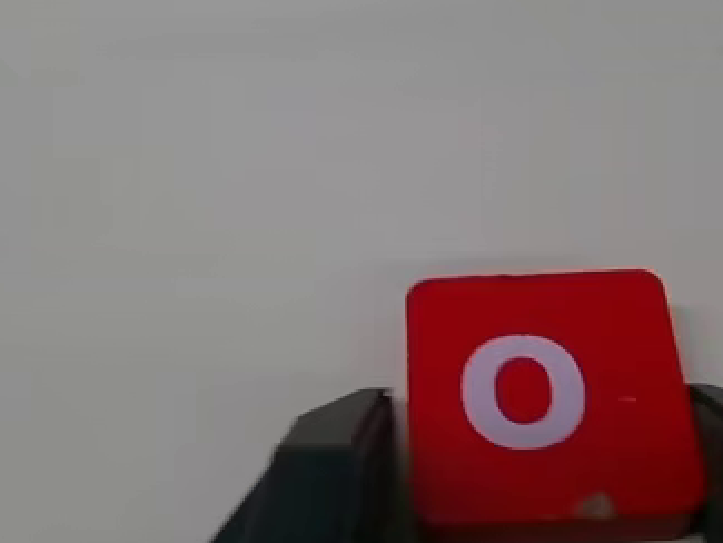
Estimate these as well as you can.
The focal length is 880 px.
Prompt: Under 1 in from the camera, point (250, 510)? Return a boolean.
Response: false

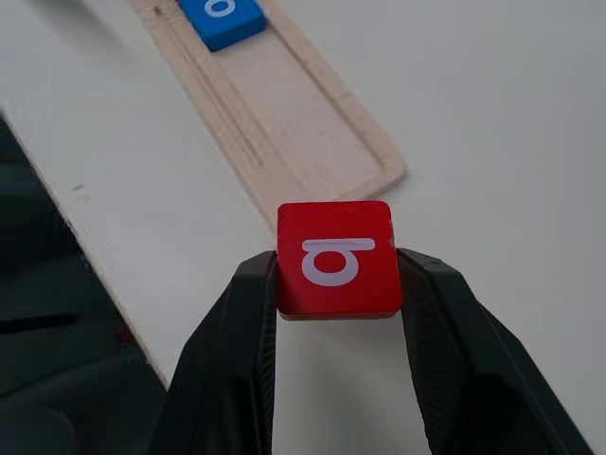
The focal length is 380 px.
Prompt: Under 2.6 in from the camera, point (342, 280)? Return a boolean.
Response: false

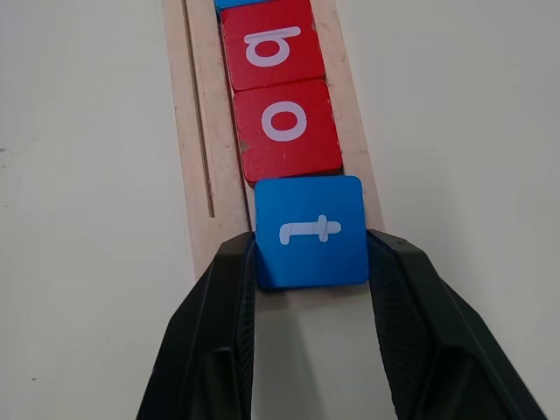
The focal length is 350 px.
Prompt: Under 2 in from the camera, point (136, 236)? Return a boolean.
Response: false

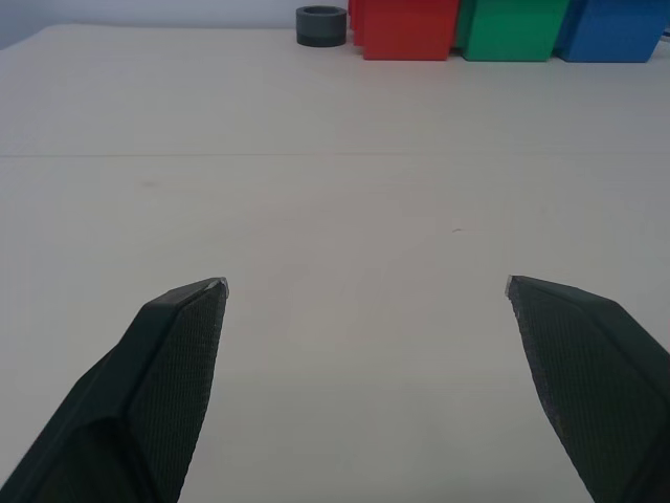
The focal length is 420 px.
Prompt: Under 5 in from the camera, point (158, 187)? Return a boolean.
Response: false

